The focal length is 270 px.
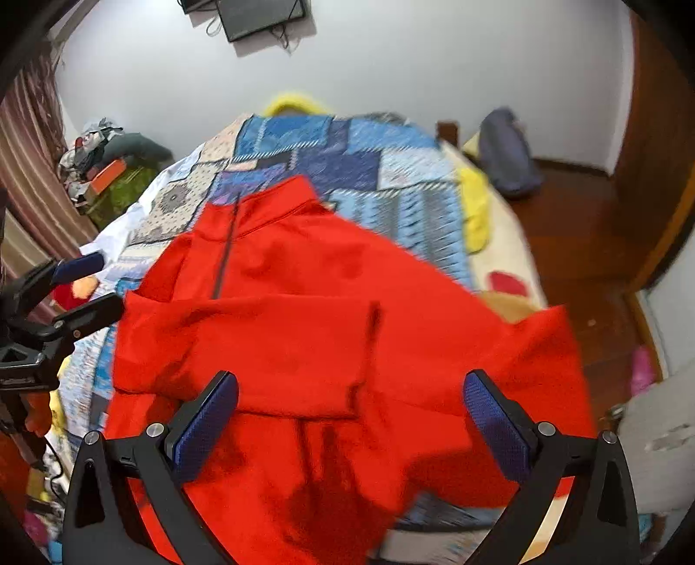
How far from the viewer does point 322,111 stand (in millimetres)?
1175

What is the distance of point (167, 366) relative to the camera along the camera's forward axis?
0.936ft

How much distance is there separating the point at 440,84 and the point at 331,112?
0.596 m

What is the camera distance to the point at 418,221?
1.083ft

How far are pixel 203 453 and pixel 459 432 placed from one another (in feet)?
0.524

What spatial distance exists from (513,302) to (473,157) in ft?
4.113

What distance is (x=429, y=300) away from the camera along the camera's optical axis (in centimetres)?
23.2

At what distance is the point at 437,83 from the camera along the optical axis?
983 millimetres

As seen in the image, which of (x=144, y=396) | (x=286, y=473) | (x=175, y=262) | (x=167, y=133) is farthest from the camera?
(x=167, y=133)

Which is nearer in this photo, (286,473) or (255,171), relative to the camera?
(286,473)

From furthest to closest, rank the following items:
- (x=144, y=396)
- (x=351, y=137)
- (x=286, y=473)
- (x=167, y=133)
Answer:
(x=167, y=133) → (x=351, y=137) → (x=144, y=396) → (x=286, y=473)

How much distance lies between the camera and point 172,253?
385 millimetres

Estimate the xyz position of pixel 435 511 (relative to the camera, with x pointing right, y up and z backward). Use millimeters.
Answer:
(62, -157, -137)

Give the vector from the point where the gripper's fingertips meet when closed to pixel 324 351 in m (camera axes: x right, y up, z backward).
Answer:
(-0.023, -0.013, -0.092)

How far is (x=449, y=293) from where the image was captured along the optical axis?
23.5cm

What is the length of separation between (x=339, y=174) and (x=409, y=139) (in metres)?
0.193

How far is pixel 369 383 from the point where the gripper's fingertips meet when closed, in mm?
76

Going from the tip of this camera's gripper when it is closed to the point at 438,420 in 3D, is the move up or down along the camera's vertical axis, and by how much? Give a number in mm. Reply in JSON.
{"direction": "down", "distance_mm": 53}

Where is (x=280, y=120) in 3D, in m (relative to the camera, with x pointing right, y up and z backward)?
(-0.191, 0.474, -0.602)

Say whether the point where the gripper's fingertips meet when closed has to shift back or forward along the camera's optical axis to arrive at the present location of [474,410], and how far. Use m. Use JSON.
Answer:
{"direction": "back", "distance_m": 0.032}

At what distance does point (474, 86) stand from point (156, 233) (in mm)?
1510

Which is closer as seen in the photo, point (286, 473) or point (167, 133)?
point (286, 473)

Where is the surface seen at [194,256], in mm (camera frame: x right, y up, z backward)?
(-237, 56, -355)

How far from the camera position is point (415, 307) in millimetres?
230

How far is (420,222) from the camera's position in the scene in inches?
12.98

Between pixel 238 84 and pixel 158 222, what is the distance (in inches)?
41.51

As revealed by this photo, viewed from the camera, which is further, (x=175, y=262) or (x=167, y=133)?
(x=167, y=133)
